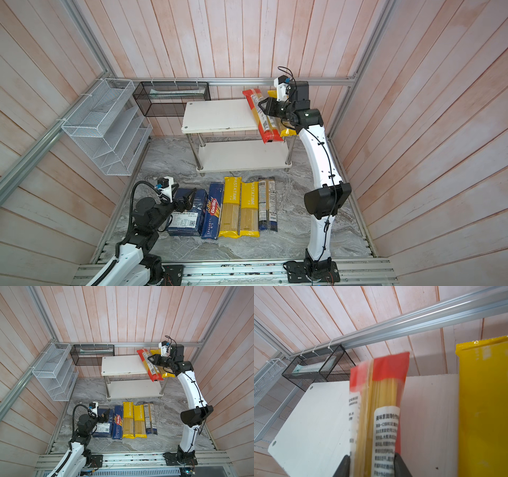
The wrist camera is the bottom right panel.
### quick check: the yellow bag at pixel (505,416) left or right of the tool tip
right

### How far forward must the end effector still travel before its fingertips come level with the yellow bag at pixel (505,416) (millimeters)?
approximately 12 millimeters

